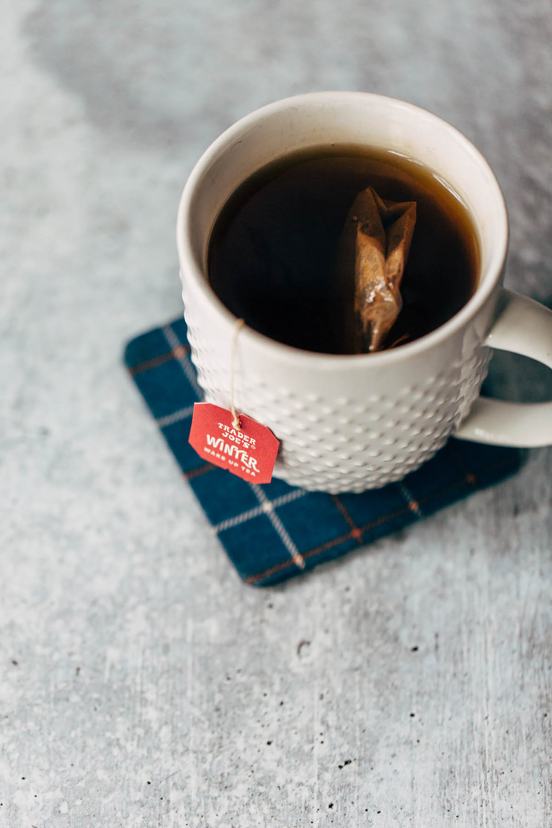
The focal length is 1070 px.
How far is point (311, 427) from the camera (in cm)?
29.4
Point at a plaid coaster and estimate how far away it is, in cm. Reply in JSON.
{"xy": [279, 508], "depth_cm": 36.8}
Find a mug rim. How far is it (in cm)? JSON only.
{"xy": [315, 357], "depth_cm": 27.5}
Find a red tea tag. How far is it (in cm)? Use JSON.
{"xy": [233, 442], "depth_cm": 31.3}
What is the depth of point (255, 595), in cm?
36.7
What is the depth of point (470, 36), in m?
0.496
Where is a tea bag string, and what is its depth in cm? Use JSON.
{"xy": [232, 372], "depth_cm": 28.9}
